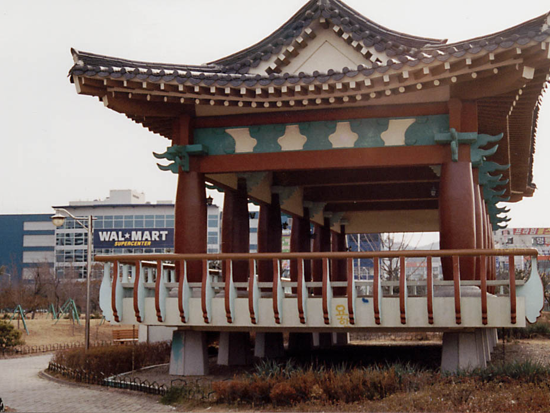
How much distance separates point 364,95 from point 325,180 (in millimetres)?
6560

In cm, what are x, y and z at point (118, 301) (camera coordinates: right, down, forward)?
(-291, 178, 1228)

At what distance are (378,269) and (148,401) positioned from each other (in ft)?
14.8

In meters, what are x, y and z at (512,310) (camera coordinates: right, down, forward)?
(3.75, 1.64, 10.35)

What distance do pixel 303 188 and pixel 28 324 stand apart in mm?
22037

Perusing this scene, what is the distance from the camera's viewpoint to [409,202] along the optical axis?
75.8 ft

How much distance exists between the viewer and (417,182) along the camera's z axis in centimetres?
1876

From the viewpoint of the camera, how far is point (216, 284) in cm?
1226

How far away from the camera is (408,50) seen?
1334cm

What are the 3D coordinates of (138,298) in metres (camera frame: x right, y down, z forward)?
(-2.48, 1.69, 12.02)

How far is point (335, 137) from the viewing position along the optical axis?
42.1ft

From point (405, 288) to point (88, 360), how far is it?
26.1 ft

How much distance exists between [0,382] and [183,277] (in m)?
7.74

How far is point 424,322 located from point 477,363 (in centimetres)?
132

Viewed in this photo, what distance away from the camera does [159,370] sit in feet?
46.8

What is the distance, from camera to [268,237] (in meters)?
16.8

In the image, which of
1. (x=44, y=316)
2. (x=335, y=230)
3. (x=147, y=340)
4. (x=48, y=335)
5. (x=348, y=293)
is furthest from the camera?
(x=44, y=316)

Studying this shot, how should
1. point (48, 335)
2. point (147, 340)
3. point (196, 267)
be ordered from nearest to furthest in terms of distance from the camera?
point (196, 267)
point (147, 340)
point (48, 335)

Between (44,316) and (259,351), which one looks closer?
(259,351)

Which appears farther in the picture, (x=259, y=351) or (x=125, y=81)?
(x=259, y=351)

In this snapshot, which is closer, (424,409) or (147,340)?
(424,409)

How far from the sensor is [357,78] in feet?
37.4

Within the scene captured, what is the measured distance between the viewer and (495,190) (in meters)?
20.9
